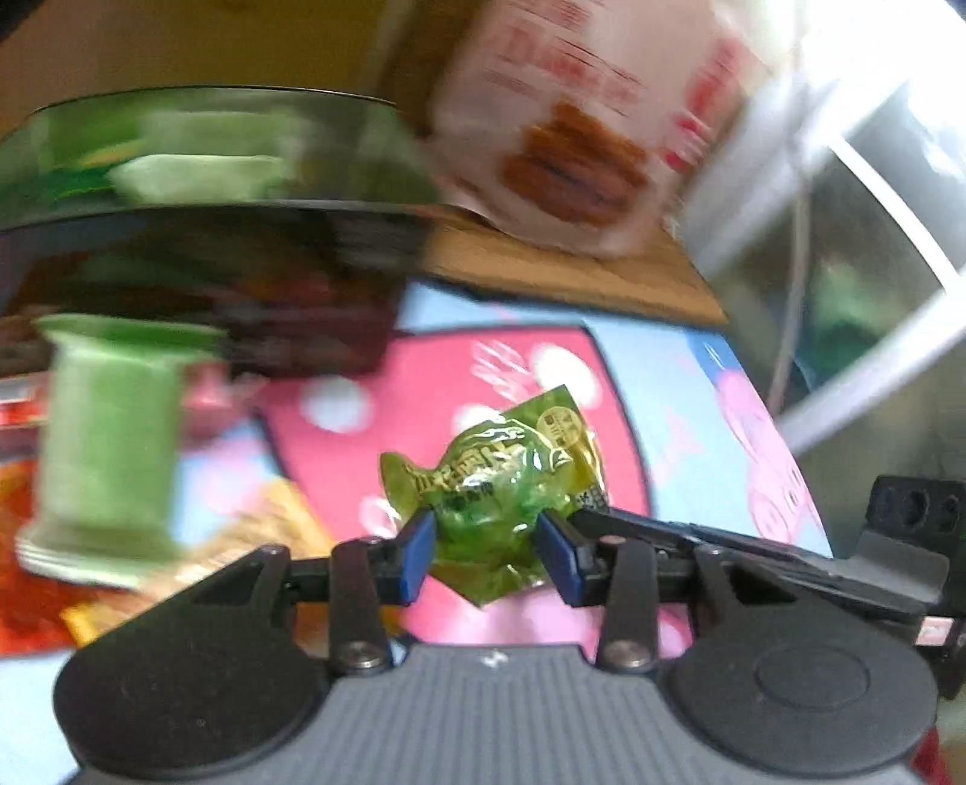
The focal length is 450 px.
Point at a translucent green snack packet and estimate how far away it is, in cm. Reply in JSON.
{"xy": [495, 471], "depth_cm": 15.3}
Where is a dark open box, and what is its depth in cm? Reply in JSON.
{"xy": [200, 266], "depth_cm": 11.0}
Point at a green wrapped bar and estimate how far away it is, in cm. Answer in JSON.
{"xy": [109, 435], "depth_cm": 9.2}
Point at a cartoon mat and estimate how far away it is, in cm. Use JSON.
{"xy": [453, 387], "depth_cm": 20.8}
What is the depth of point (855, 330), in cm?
36.8
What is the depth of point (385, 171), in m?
0.181
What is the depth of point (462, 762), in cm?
4.0
